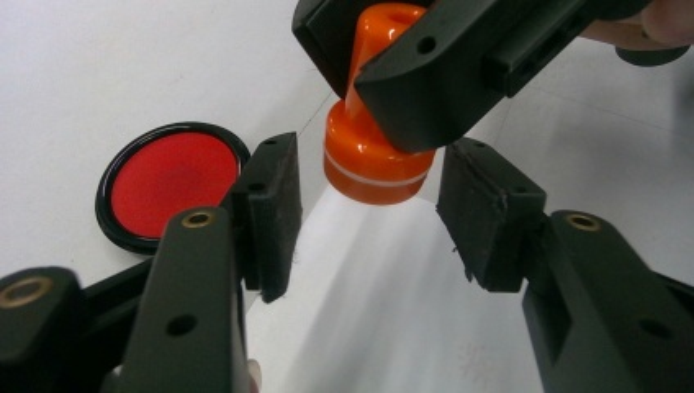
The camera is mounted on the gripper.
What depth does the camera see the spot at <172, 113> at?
about 196 millimeters
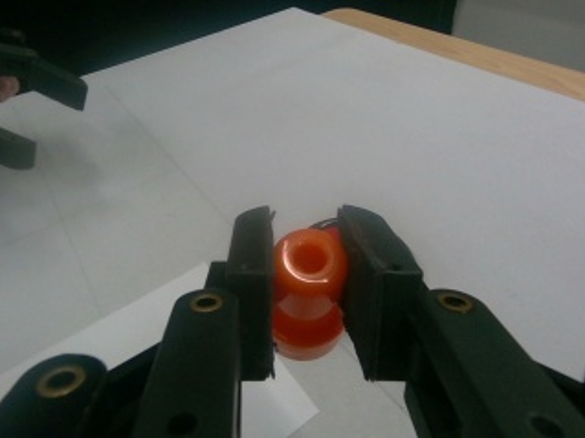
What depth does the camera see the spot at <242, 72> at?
about 424 millimeters
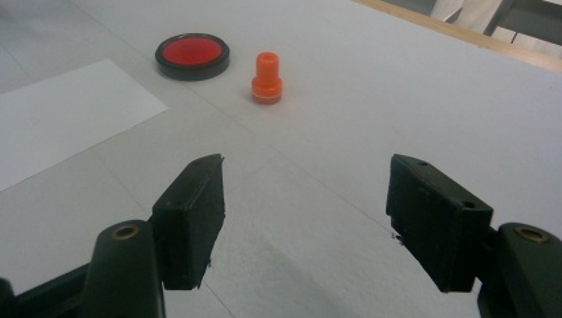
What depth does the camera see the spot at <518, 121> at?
about 249 millimeters
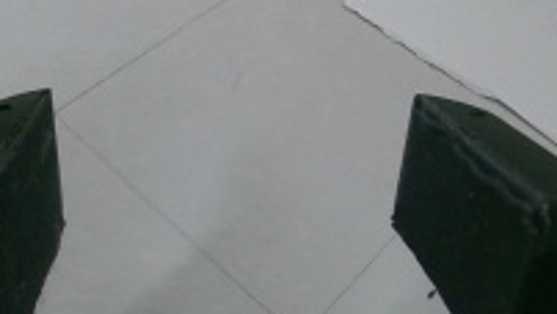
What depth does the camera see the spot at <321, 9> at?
about 209 millimeters
